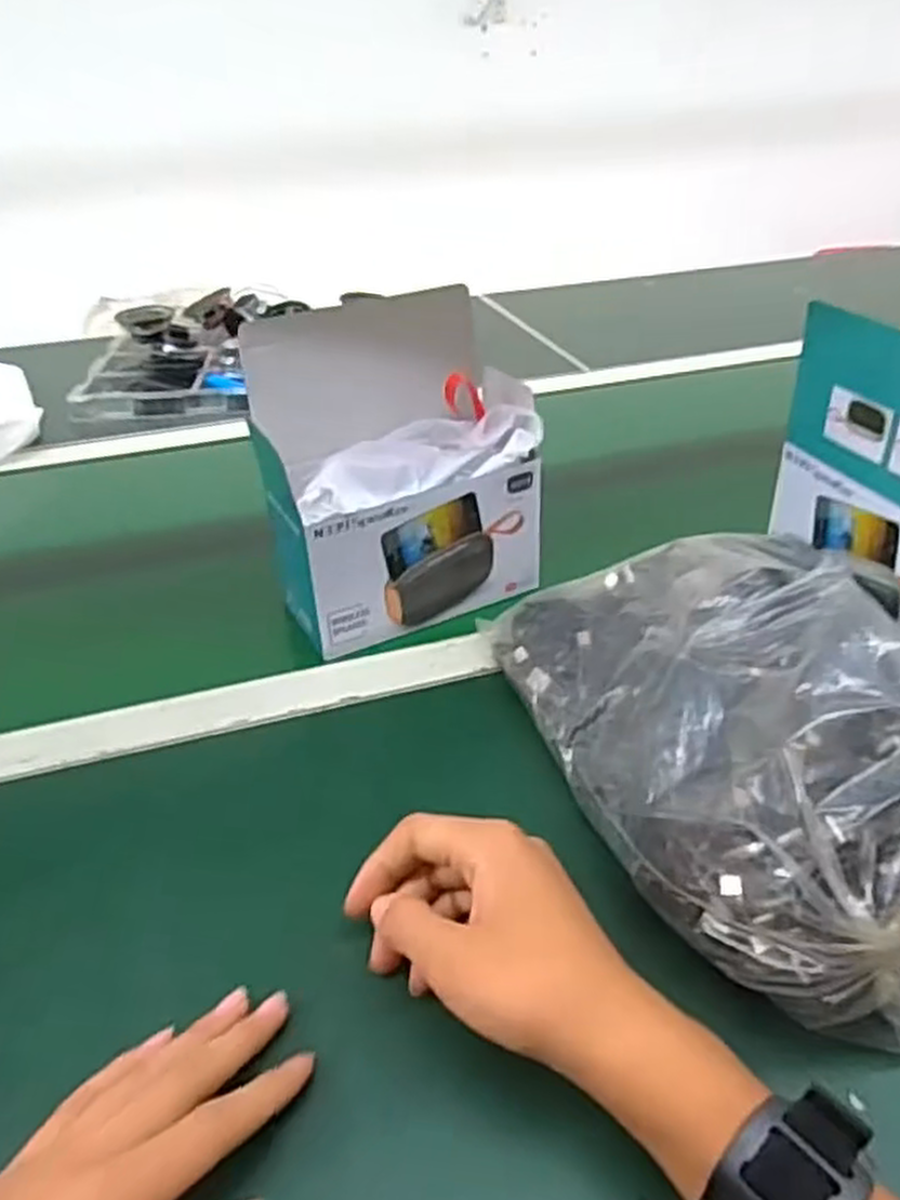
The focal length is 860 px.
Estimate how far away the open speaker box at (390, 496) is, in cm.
57.9
